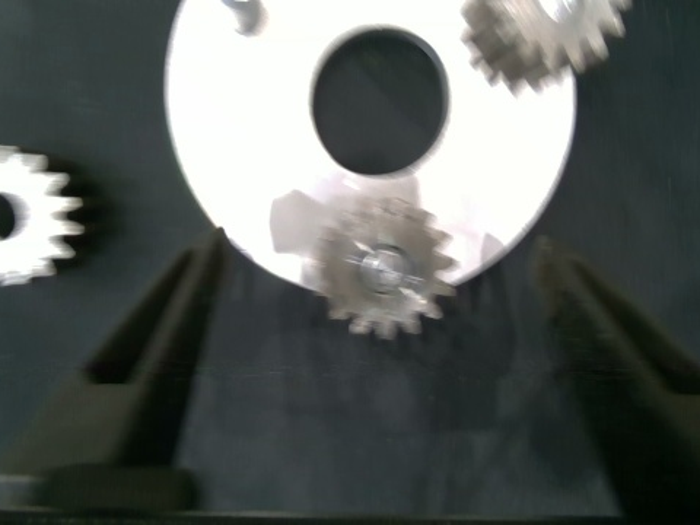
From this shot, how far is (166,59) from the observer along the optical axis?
0.160 meters

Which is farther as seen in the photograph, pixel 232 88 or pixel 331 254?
pixel 232 88

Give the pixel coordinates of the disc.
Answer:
[238, 146]

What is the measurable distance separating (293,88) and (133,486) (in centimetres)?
13.3

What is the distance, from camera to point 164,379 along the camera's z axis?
3.28 inches

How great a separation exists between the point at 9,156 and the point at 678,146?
0.762 ft

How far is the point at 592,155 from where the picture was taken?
0.179m

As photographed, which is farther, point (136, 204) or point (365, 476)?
point (365, 476)

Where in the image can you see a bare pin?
[244,12]

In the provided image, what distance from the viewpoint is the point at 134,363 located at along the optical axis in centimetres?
8.3

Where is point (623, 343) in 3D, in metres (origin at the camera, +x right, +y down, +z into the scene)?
(0.052, 0.016, 0.091)

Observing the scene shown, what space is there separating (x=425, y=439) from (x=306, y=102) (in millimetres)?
135

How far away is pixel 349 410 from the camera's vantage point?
18.3 cm

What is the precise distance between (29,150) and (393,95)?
0.419ft

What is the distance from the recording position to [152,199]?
0.165m

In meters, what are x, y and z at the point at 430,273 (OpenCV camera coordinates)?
(0.023, 0.003, 0.133)

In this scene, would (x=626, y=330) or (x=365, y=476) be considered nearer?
(x=626, y=330)

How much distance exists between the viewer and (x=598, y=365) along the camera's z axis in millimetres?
96

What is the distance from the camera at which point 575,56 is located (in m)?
0.135
